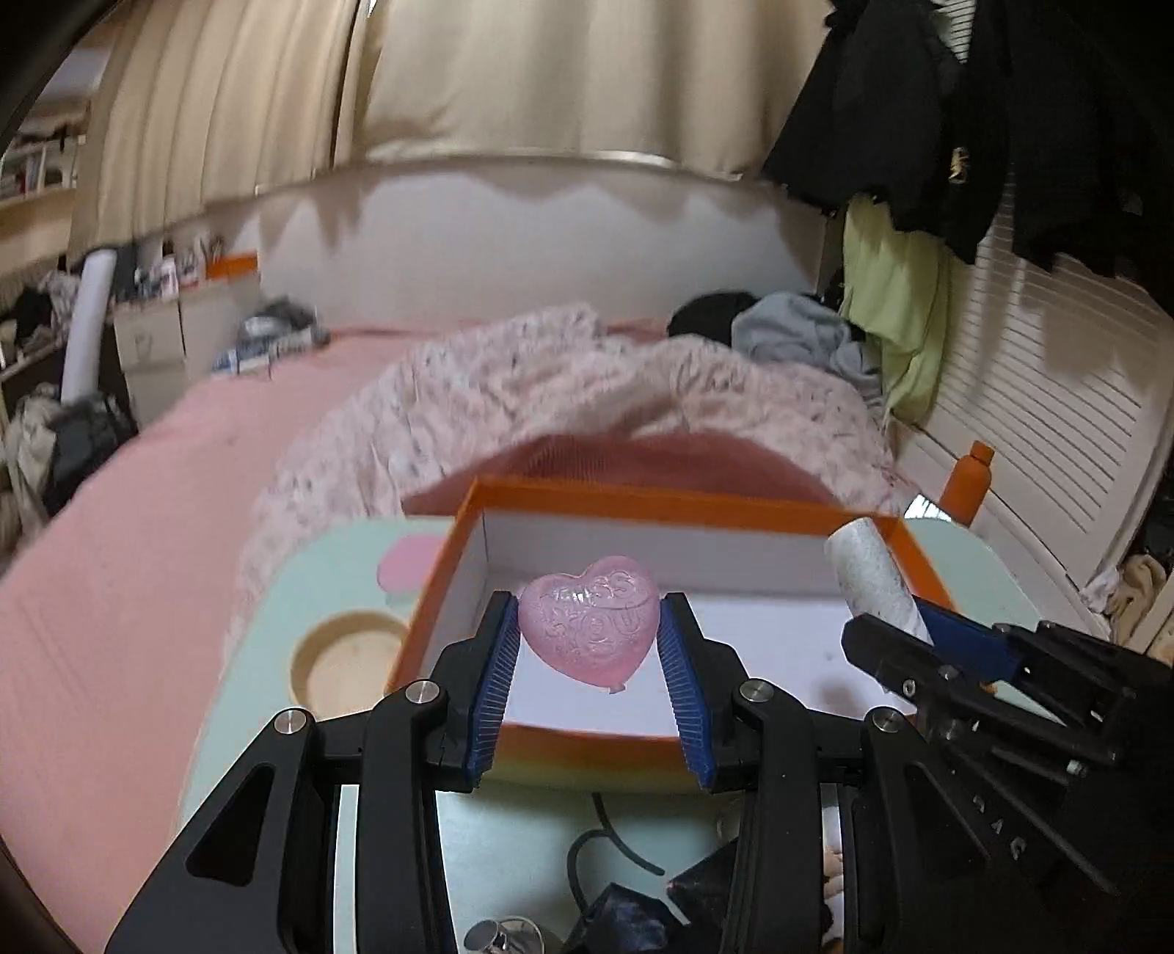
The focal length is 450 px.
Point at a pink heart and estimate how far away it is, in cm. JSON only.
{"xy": [587, 623], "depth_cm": 11.0}
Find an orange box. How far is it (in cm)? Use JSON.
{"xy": [732, 508], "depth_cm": 22.3}
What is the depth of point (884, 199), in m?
0.62
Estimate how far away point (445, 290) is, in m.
1.22
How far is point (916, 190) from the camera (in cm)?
48.1
